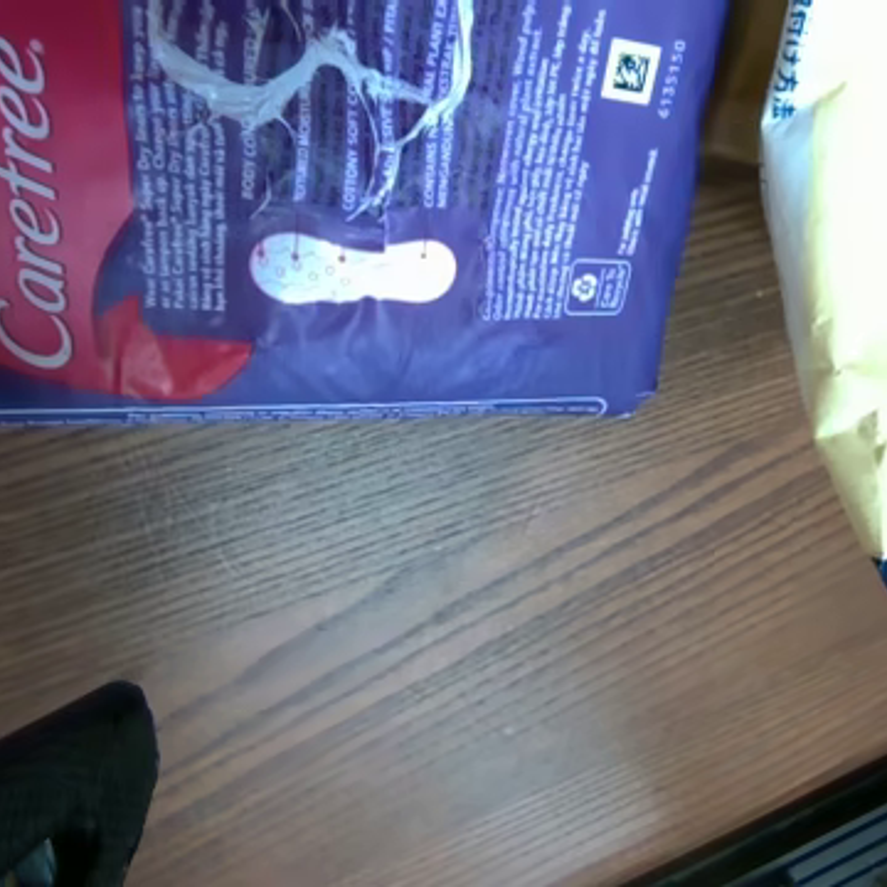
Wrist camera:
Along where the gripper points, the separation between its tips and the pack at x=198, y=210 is 3.9 cm.
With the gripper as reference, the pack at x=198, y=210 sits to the left.
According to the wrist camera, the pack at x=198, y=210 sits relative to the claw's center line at 5.3 cm up.
